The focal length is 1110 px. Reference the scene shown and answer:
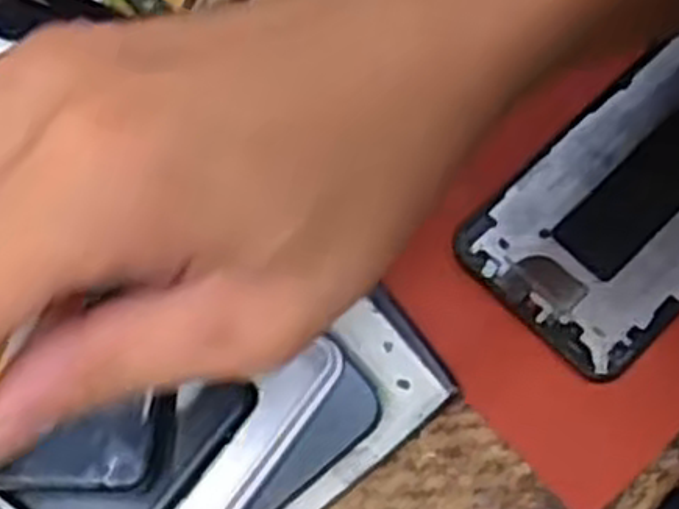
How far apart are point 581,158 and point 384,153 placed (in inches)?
7.53

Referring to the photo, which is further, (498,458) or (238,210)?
(498,458)

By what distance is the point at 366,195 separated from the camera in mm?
229

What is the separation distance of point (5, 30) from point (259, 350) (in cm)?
21.3

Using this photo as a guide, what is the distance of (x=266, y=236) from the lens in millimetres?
219

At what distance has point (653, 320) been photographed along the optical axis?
0.380 meters

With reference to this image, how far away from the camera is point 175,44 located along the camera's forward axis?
22.4cm

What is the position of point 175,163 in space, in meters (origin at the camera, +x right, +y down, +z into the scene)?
(-0.030, -0.017, 0.206)

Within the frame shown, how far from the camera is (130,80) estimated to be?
21.1 cm

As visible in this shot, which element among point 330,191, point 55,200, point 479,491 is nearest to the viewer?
point 55,200

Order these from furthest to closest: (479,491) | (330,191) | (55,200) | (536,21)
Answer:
(479,491), (536,21), (330,191), (55,200)

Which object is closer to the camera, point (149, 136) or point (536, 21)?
point (149, 136)

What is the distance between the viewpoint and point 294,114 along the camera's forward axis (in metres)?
0.219

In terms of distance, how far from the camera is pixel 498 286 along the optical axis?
39.0 cm

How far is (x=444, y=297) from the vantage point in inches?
15.38

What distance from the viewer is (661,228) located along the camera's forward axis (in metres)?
0.390

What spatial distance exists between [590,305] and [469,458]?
0.068 meters

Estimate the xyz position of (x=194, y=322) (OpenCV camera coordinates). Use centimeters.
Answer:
(-3.0, 1.4, 23.3)

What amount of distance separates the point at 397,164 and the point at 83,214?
0.213ft

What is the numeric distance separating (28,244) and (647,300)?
0.791 ft

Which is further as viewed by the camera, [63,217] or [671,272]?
[671,272]

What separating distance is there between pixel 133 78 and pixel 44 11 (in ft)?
0.667

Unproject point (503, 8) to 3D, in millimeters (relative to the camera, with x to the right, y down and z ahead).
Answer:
(36, -54, 243)
